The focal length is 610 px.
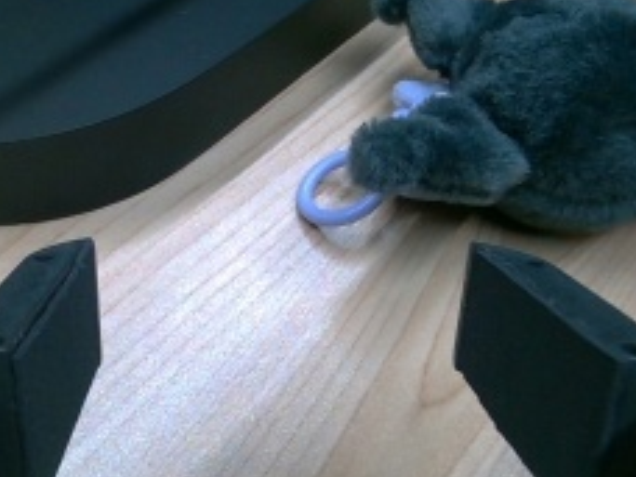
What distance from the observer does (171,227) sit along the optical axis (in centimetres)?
16.6

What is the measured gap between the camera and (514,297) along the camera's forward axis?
88 millimetres

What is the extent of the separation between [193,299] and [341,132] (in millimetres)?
77

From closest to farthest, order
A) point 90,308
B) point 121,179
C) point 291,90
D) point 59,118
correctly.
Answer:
point 90,308
point 121,179
point 59,118
point 291,90

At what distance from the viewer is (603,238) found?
0.180 metres

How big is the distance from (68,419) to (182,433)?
0.052 metres

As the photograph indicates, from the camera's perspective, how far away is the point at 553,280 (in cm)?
8.9

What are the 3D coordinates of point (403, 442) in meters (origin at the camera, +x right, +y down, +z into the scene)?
(0.018, 0.045, 0.136)

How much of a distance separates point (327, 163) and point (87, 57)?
0.098 metres

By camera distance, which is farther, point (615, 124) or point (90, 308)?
point (615, 124)

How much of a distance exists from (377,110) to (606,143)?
0.248ft

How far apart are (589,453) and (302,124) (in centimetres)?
14.4

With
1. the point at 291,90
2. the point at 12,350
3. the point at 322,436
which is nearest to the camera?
the point at 12,350

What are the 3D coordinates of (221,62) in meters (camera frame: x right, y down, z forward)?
(-0.027, -0.049, 0.169)

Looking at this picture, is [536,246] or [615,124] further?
[536,246]

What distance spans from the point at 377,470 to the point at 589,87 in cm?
9.8

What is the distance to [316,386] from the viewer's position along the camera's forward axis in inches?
5.58

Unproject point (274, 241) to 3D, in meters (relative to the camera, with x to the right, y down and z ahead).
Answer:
(-0.012, 0.001, 0.167)

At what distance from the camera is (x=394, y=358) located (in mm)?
149

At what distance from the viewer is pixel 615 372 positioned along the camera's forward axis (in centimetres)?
7.0

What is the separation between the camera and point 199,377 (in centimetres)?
13.9

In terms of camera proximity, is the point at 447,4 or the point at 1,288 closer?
the point at 1,288

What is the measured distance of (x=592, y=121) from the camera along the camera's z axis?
14.9cm
